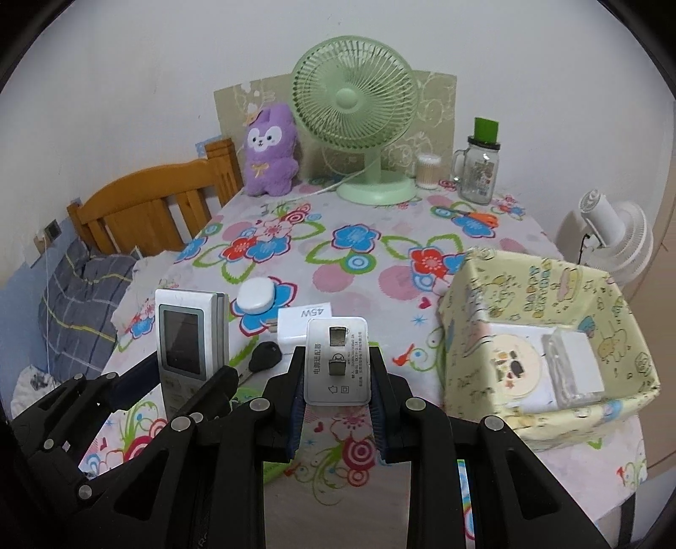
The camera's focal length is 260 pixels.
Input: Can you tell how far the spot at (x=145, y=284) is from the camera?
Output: around 46.0 cm
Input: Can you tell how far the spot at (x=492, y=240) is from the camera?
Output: around 37.3 cm
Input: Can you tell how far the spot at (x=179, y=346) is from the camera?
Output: around 12.2 cm
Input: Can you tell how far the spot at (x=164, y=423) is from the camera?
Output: around 19.5 cm
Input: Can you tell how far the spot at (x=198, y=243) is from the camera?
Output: around 43.8 cm
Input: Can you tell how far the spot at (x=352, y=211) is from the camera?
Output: around 46.5 cm
